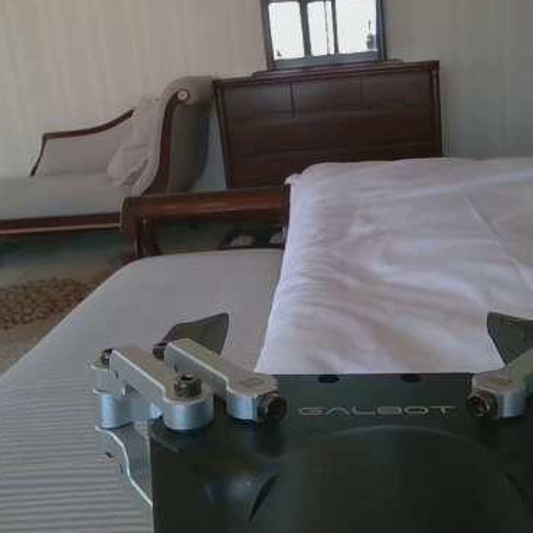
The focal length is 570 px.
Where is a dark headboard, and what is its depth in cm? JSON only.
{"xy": [285, 121], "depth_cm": 292.9}
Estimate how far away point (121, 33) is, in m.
3.32
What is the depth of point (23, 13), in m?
3.31
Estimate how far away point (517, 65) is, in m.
3.30
